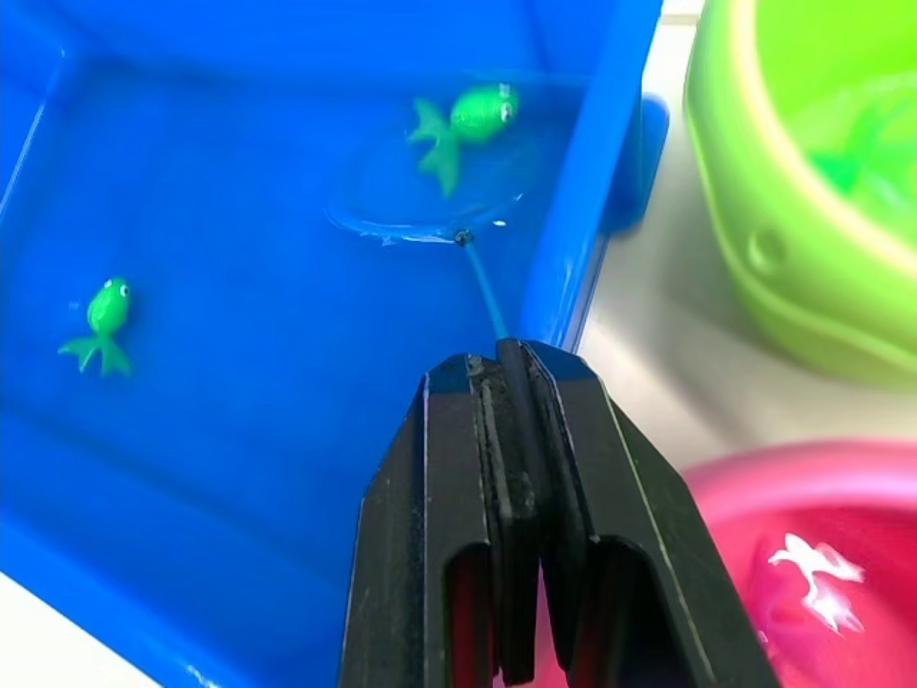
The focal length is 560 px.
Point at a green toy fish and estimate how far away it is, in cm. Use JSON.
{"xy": [482, 113], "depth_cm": 18.6}
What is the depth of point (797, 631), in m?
0.141
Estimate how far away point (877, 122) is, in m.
0.162
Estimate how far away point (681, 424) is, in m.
0.174
